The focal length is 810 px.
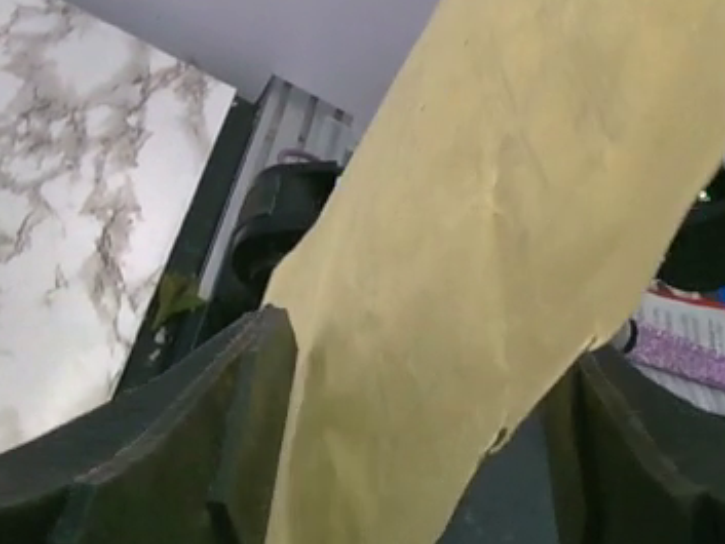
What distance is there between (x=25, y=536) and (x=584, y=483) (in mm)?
79

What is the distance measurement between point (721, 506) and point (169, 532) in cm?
6.2

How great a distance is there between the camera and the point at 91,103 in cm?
68.1

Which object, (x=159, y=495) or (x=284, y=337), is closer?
(x=159, y=495)

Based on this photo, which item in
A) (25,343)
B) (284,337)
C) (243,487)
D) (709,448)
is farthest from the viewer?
(25,343)

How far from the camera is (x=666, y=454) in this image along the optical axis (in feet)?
0.263

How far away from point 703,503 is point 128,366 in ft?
1.735

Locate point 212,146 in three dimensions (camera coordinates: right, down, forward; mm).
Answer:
(-131, -111, 725)

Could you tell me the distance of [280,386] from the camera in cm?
14.9

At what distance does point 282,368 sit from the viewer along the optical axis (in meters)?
0.151

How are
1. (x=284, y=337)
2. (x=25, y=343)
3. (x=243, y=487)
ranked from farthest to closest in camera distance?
(x=25, y=343)
(x=284, y=337)
(x=243, y=487)

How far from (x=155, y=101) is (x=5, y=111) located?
0.129 metres

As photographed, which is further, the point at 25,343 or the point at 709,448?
the point at 25,343

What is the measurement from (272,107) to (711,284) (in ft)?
1.547

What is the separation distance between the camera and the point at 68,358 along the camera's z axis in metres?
0.541

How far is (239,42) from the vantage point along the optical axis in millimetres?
792

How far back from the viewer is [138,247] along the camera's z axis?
619 millimetres

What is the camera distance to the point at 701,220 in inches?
17.59

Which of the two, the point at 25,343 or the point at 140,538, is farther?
the point at 25,343

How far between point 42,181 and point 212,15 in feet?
0.845

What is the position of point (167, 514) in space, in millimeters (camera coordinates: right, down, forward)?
(-22, 27, 94)

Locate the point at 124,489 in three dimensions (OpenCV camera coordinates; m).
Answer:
(-0.023, 0.021, 0.082)

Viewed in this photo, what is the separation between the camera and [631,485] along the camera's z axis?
87 mm
